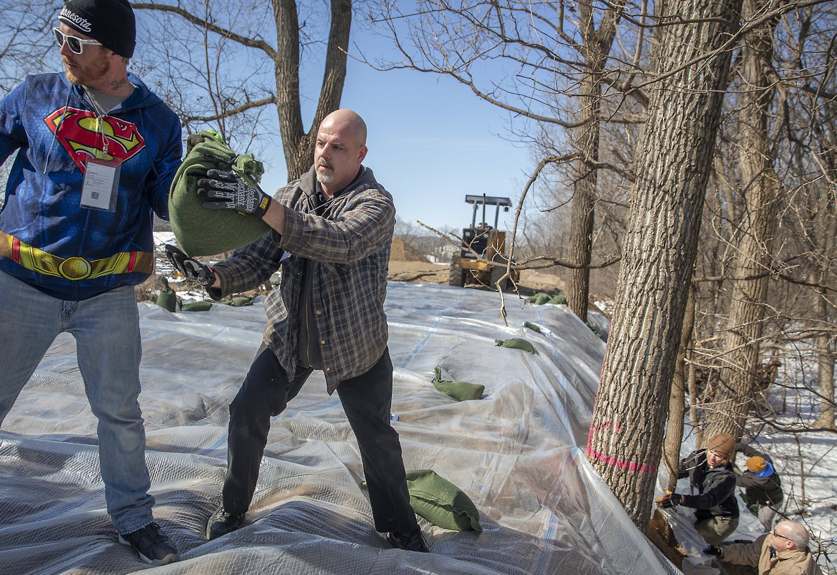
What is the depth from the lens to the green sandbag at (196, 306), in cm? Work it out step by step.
Edges: (180, 307), (212, 305)
True span across the view ~ 33.0 cm
Span in pixels = sqrt((212 - 180)**2 + (307 - 305)**2) = 32 px
Focal length ~ 590 px
Depth = focal length * true span / span in pixels = 590 * 33.0 / 32 = 608.4 cm
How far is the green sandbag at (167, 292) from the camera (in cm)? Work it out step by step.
Edges: (165, 277), (160, 307)
True span across the view ~ 30.5 cm
Span in pixels = sqrt((165 - 160)**2 + (307 - 277)**2) = 30 px
Depth = focal length * true span / span in pixels = 590 * 30.5 / 30 = 599.8 cm
